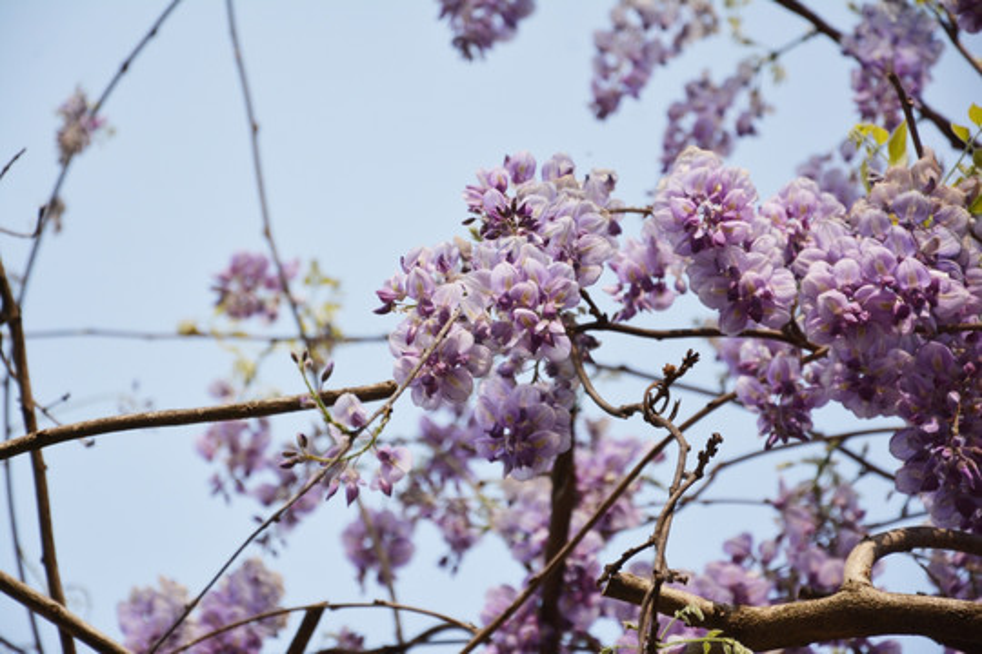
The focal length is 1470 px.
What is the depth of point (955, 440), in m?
0.894
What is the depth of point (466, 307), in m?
0.851
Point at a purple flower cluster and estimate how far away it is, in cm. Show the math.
Position in the image: (506, 306)
Opposite edges: (477, 447), (553, 157)
Size in the image = √((553 - 477)² + (447 - 157)²) = 300 px
Real size ≈ 18.0 cm
Depth = focal length · real size / size in the image = 1470 · 18.0 / 300 = 88.2 cm
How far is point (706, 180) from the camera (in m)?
0.897
